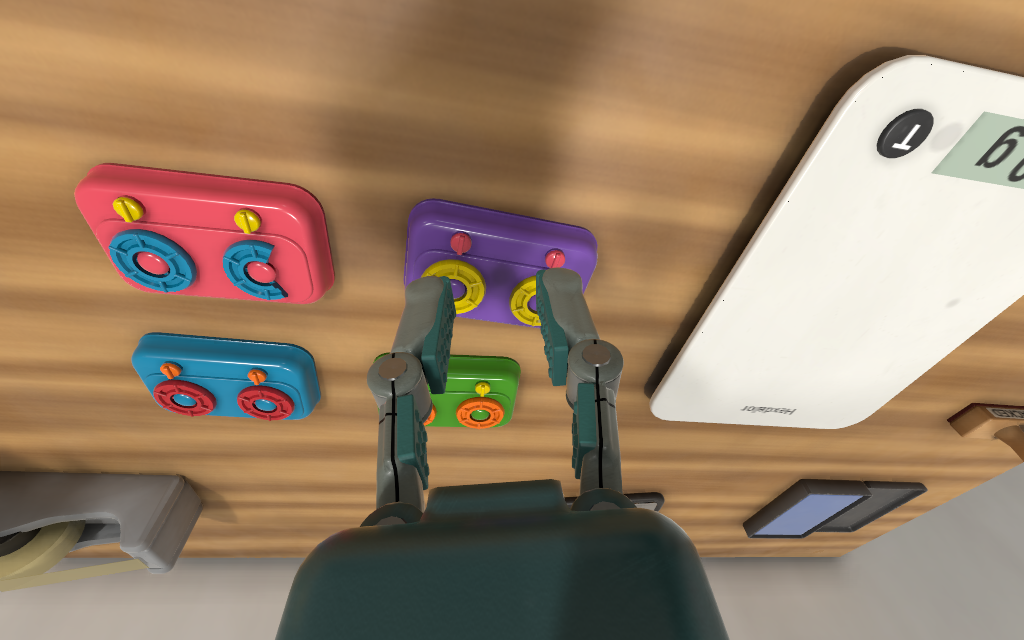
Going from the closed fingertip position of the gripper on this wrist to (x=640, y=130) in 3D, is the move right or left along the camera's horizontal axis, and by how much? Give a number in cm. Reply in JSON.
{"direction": "right", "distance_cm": 5.9}

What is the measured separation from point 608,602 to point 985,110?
228mm

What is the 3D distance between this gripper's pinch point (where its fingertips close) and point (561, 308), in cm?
2.2

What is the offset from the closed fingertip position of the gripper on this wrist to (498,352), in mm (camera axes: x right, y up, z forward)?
(-4, -22, 134)

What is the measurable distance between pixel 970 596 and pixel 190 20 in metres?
0.993

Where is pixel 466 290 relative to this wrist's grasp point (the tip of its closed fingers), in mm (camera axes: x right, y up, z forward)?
(-17, 13, 78)

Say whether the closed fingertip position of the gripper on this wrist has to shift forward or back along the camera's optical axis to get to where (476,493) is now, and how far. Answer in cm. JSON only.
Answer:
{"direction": "back", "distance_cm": 5.6}

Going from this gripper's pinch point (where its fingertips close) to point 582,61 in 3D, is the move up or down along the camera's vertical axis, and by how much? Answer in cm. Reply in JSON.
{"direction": "up", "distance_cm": 9.5}

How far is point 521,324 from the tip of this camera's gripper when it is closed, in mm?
96

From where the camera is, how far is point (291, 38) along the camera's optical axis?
14.2cm

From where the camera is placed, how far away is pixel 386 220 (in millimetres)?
190

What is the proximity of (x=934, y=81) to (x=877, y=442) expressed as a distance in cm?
33.3

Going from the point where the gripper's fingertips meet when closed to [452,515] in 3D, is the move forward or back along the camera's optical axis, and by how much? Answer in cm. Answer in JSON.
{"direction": "back", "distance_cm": 5.9}

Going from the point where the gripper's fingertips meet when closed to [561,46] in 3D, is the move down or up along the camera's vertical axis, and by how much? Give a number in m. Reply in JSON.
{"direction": "up", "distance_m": 0.098}

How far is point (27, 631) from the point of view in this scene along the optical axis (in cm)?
38.7

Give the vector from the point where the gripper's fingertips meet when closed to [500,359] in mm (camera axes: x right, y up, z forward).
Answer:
(-2, -26, 135)

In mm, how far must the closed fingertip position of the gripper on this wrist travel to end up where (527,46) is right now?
102

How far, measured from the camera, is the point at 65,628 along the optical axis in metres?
0.393

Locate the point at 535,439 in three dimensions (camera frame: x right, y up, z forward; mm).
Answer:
(19, -96, 323)

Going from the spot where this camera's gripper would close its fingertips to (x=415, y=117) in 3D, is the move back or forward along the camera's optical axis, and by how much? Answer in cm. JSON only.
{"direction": "forward", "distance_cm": 4.1}
